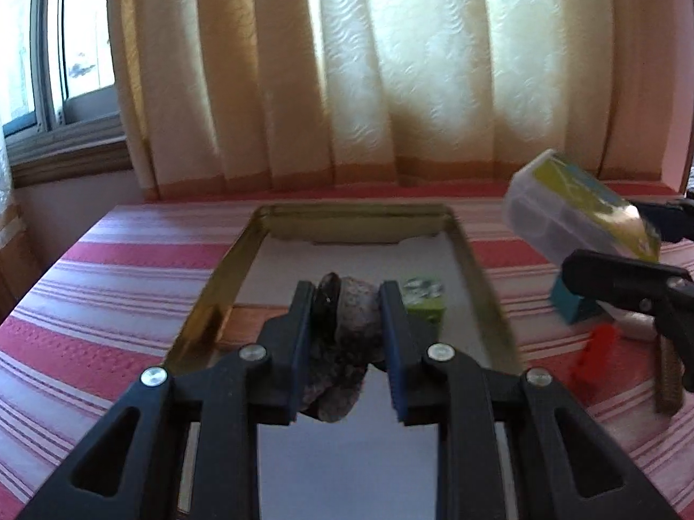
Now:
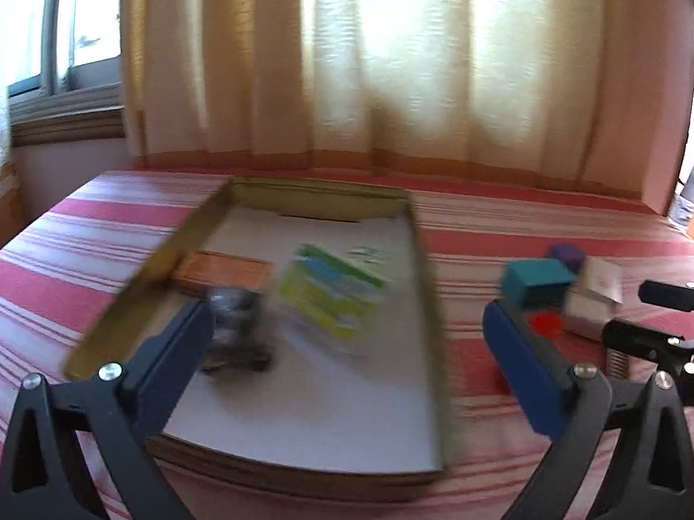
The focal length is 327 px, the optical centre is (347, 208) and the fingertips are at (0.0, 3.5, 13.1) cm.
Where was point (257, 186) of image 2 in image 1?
[286, 216]
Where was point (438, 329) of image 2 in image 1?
[514, 352]
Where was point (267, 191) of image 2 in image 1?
[297, 220]
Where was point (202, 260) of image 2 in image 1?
[238, 316]
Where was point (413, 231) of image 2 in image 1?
[461, 248]
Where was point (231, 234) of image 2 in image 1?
[265, 272]
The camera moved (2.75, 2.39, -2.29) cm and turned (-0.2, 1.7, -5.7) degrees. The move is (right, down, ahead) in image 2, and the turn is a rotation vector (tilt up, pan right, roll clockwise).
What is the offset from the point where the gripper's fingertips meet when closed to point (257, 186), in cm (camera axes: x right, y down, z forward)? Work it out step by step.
Same point in image 1: (286, 216)
Lens distortion: small
With the camera's turn undone = (286, 216) rotated by (0.2, -1.7, 5.7) degrees = (275, 208)
Shift in y = 208 - 186 = 22 px
Pixels from centre = 208 - 208 = 0 px
Depth = (focal length · move down - pixels from centre · move ahead) / shift = (327 · 2.39 - 0 · (-2.29)) / 22 = (781.53 - 0) / 22 = 781.53 / 22 = 35.5 cm
Right of the camera ≈ -10.0 cm
Down from the camera ≈ -2.4 cm
From the fingertips = (right, down, depth) - fingertips = (-10.0, -2.4, 35.5) - (0.0, 3.5, 13.1) = (-10.0, -5.9, 22.4) cm
Would closing now pinch that exact spot? no
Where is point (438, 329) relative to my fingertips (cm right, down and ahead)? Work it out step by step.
Same point in image 1: (514, 352)
Lens distortion: too large to triangulate
Depth ≈ 18.2 cm
Right of the camera ≈ 5.5 cm
Down from the camera ≈ 7.3 cm
From the fingertips = (right, down, depth) - fingertips = (5.5, 7.3, 18.2) - (0.0, 3.5, 13.1) = (5.5, 3.8, 5.1) cm
Would closing now pinch that exact spot? no
